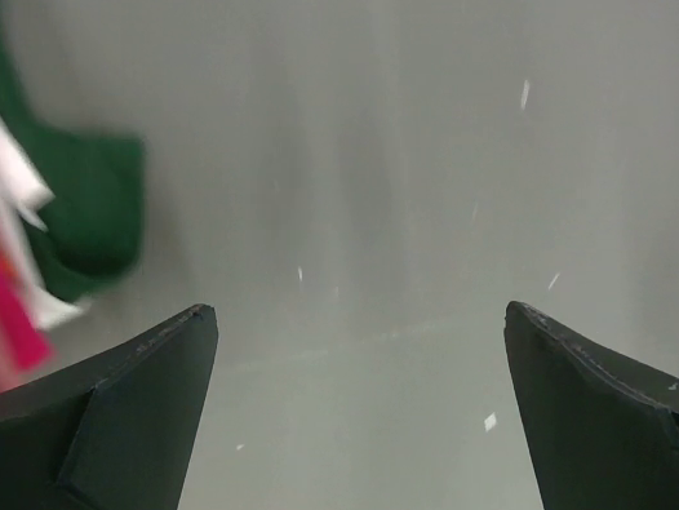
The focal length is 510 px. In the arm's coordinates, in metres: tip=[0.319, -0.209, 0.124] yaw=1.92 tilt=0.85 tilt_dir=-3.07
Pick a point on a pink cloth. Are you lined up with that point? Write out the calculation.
Pink cloth: at (29, 346)
Spot straight below the gripper: (297, 277)
Error right in the picture ≈ -0.105 m
Error up in the picture ≈ -0.015 m
Picture right, in the arm's axes = (cos(yaw), sin(yaw)) = (cos(1.92), sin(1.92)) = (-0.342, 0.940)
Picture up, in the arm's axes = (-sin(yaw), cos(yaw)) = (-0.940, -0.342)
Move = error right * picture right + error up * picture up = -0.105 * (-0.342, 0.940) + (-0.015) * (-0.940, -0.342) = (0.050, -0.094) m
New position = tip + move = (0.319, -0.209) + (0.050, -0.094) = (0.369, -0.303) m
Length of the move = sqrt(0.050^2 + (-0.094)^2) = 0.106 m
Lined up (within 0.02 m)? 0.106 >= 0.02, so no
